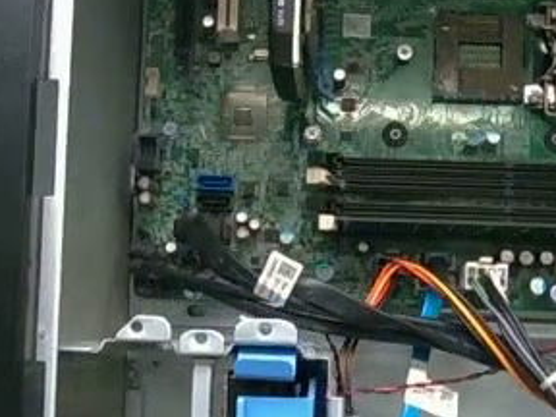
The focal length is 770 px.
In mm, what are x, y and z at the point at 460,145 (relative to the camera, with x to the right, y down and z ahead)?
(85, -28, 358)

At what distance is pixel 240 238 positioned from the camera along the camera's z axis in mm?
355

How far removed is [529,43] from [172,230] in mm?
187

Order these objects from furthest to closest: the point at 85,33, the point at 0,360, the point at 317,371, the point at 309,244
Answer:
the point at 309,244
the point at 85,33
the point at 317,371
the point at 0,360

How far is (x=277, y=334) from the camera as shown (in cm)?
21.0

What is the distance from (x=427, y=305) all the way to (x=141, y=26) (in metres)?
0.190

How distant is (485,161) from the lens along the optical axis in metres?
0.354

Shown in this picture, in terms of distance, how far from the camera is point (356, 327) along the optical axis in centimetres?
28.8

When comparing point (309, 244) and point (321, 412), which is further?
point (309, 244)

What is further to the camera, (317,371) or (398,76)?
(398,76)

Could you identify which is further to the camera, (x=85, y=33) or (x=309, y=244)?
(x=309, y=244)

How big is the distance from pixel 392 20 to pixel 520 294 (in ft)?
0.462

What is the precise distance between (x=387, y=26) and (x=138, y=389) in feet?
0.684

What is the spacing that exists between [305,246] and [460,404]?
0.107 meters

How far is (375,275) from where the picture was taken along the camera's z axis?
0.330 meters

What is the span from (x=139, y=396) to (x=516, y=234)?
0.629 ft

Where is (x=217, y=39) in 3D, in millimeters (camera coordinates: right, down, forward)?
(-27, -77, 368)

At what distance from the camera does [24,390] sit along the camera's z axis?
0.201m

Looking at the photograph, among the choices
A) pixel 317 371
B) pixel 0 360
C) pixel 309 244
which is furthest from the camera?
pixel 309 244

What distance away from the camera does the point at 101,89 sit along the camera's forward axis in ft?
1.021

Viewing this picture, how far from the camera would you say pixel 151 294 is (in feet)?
1.158

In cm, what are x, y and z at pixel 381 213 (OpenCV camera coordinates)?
(4.6, 0.3, 34.2)

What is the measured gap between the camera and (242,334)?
21.0 centimetres
